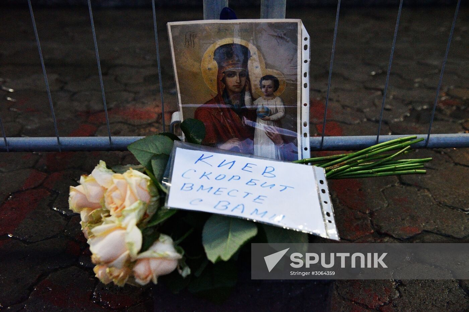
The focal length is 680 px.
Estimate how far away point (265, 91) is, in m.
1.06
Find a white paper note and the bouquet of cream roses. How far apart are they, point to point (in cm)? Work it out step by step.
White paper note: at (253, 190), depth ≈ 95.1 cm
Bouquet of cream roses: at (122, 226), depth ≈ 86.6 cm
Difference in the image plane ≈ 17.3 cm
Depth difference = 95.1 - 86.6 = 8.5 cm
Total distance = sqrt(difference in the image plane^2 + depth difference^2) = sqrt(17.3^2 + 8.5^2) = 19.3 cm
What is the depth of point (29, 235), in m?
1.31
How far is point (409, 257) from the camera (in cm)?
125.9
